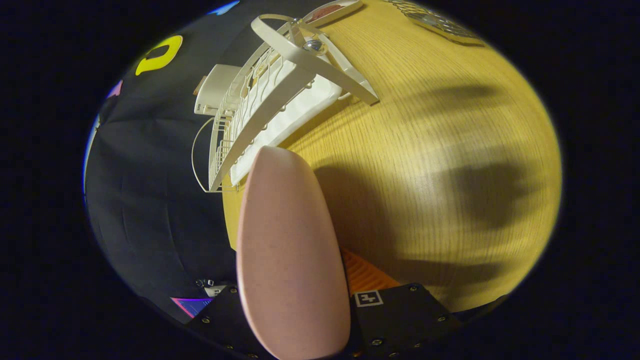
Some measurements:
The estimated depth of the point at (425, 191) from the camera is 10 cm.
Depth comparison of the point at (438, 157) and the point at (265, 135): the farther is the point at (265, 135).
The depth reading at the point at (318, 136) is 18 cm.
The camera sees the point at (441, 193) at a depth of 9 cm.
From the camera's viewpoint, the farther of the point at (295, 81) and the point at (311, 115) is the point at (311, 115).
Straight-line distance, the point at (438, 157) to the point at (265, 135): 29 cm.
